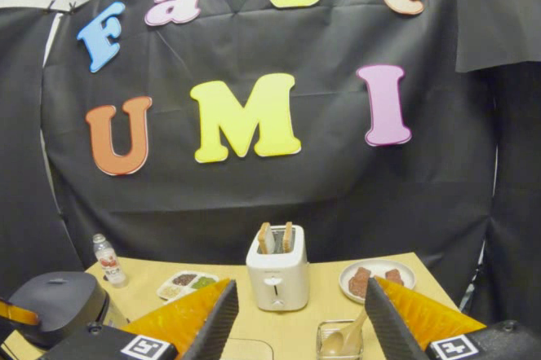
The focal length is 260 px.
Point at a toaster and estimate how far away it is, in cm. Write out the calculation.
Position in the image: (277, 272)
Opposite edges: (249, 272), (307, 266)
Size in the image = sqrt((307 - 249)^2 + (272 - 266)^2) = 58 px
Real size: about 12.5 cm
Distance from the camera = focal length * real size / size in the image = 260 * 12.5 / 58 = 56.0 cm
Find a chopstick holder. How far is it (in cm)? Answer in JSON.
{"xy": [339, 351], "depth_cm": 33.4}
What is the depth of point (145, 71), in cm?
77.4
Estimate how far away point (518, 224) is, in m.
0.691
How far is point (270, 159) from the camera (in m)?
0.865
